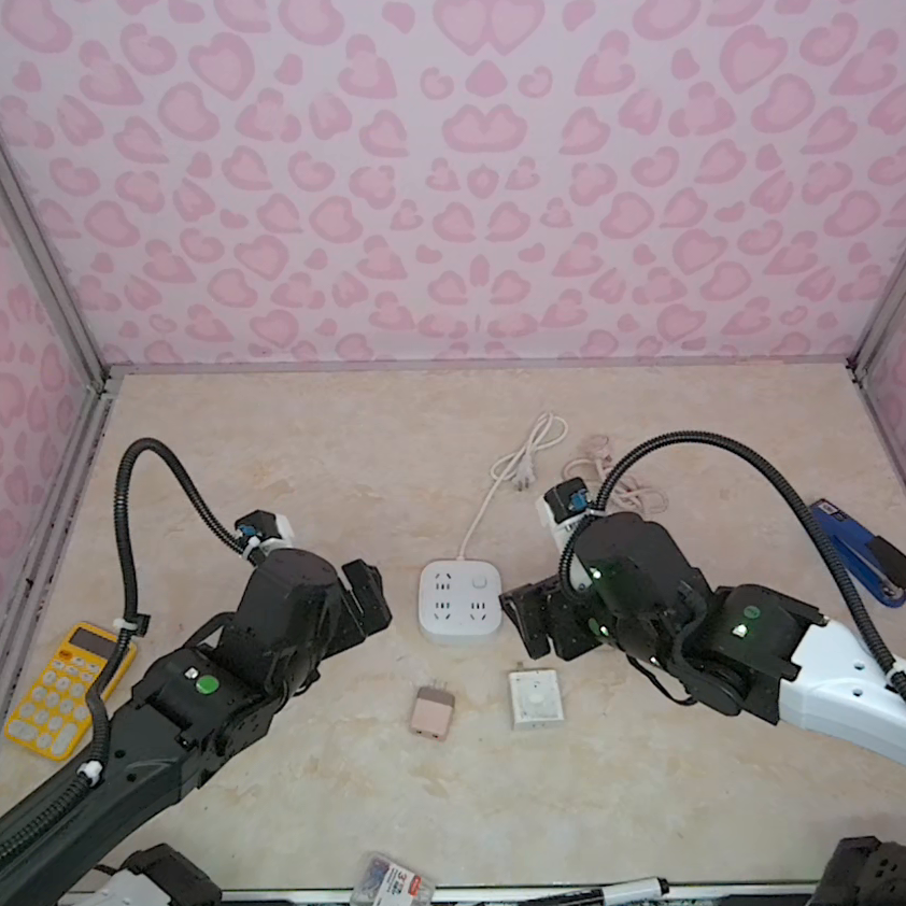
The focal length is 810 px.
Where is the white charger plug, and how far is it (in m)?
(537, 694), 0.876 m
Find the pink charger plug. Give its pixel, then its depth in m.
(434, 705), 0.881 m
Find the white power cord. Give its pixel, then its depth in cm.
(508, 467), 109.4 cm
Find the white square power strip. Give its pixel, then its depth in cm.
(459, 600), 95.1 cm
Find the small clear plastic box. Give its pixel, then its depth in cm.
(395, 896), 75.5 cm
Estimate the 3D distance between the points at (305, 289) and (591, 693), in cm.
66.7
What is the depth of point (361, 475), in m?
1.106
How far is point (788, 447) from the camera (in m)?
1.143
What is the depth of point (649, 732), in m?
0.879
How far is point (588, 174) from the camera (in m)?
1.027
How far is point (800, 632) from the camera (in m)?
0.540
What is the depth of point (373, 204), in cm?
106.0
